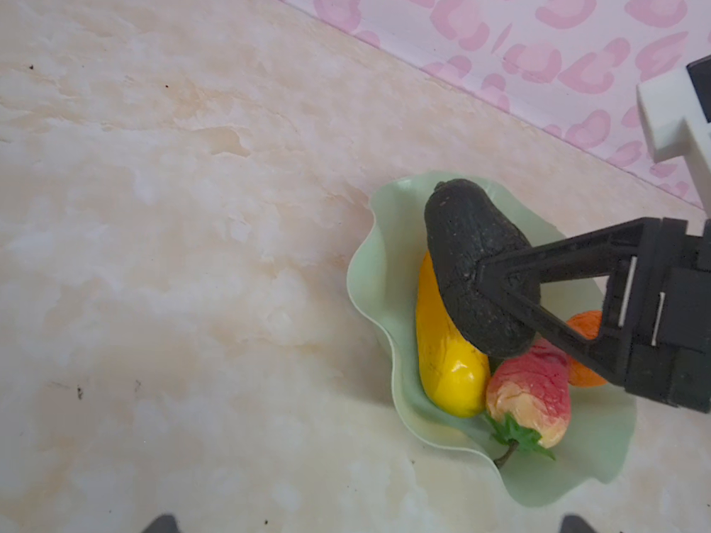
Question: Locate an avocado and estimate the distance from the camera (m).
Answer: column 473, row 265, 0.257 metres

